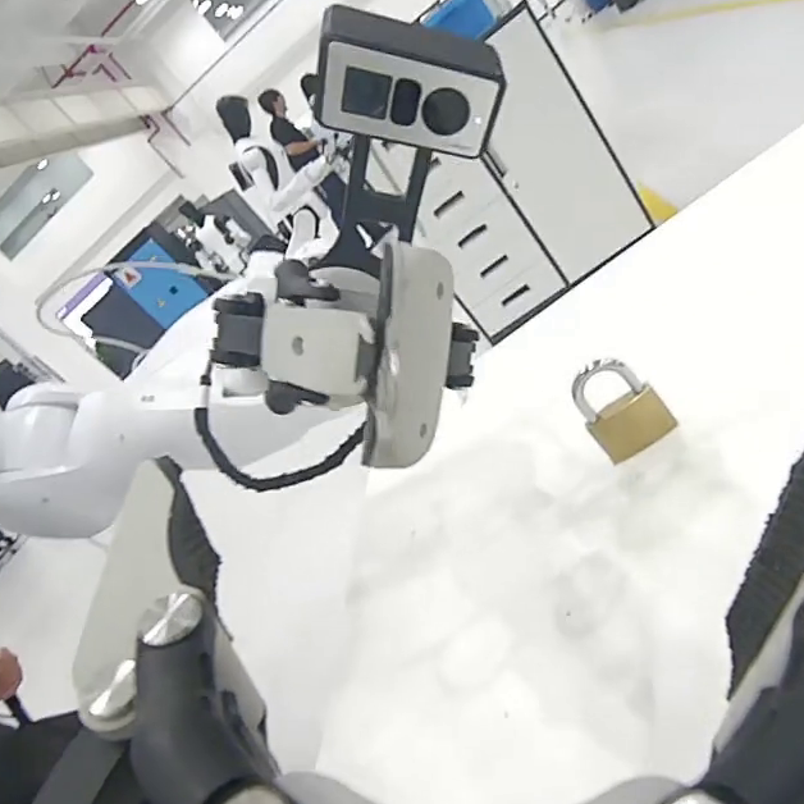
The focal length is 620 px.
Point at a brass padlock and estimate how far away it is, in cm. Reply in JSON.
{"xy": [636, 421], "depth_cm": 35.0}
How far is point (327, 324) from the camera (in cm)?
20.5
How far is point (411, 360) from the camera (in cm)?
21.2
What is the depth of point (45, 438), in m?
0.46
